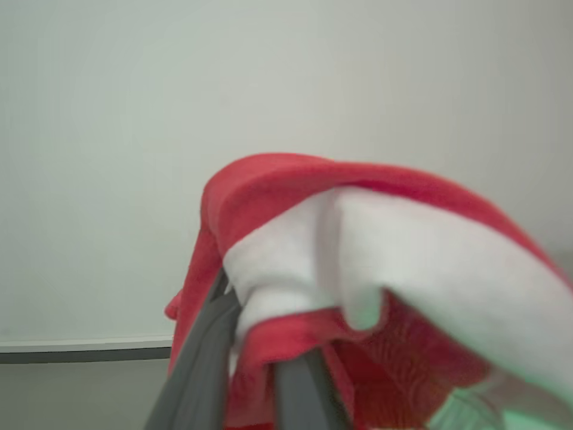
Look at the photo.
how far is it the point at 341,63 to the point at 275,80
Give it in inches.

4 inches

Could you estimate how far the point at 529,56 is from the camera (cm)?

54 centimeters

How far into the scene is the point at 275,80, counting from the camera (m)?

0.50 meters

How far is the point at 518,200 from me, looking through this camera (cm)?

64 centimeters

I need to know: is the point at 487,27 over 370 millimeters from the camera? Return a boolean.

True

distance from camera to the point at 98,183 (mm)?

519 millimeters

